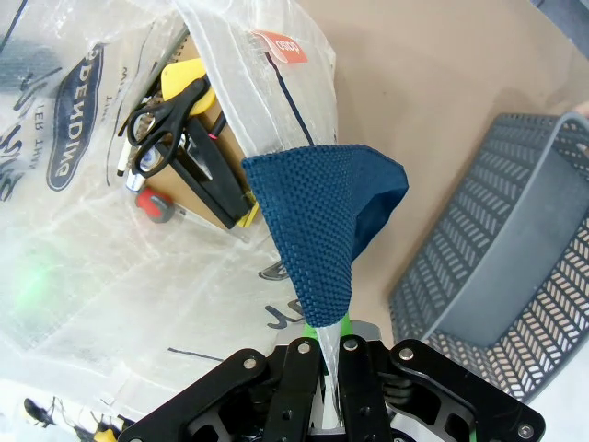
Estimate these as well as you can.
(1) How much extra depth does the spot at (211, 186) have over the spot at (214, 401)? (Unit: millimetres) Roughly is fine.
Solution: 252 mm
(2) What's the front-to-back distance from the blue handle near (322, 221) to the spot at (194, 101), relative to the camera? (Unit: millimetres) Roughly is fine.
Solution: 206 mm
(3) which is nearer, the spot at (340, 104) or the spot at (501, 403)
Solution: the spot at (501, 403)
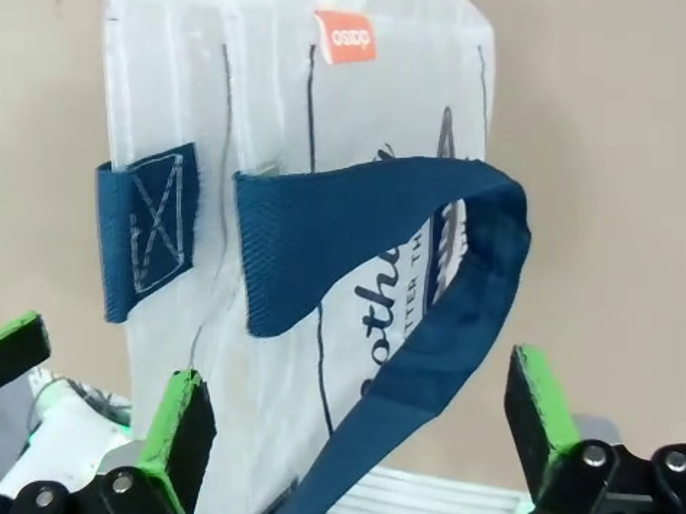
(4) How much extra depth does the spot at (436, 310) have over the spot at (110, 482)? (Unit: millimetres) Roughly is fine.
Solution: 182 mm
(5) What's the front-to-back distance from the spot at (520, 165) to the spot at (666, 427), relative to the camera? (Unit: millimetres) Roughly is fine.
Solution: 66 mm
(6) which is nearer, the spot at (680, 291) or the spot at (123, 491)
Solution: the spot at (123, 491)
